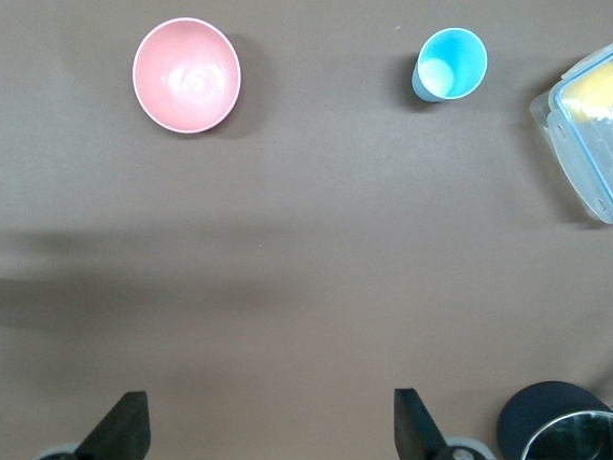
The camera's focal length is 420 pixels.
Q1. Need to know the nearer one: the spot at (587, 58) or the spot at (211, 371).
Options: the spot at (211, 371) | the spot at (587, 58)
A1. the spot at (587, 58)

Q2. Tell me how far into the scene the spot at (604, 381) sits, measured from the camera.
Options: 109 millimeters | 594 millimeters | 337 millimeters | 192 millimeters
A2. 594 millimeters

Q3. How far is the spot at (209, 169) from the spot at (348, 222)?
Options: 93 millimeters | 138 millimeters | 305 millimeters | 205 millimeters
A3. 205 millimeters

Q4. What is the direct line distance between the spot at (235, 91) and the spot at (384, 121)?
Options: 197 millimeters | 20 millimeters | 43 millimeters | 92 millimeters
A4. 197 millimeters

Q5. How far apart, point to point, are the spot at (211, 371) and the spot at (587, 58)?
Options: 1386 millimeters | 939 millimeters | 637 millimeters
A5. 637 millimeters

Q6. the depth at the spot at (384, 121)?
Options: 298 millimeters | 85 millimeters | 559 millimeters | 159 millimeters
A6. 559 millimeters

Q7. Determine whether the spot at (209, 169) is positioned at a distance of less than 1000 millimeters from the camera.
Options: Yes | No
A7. Yes

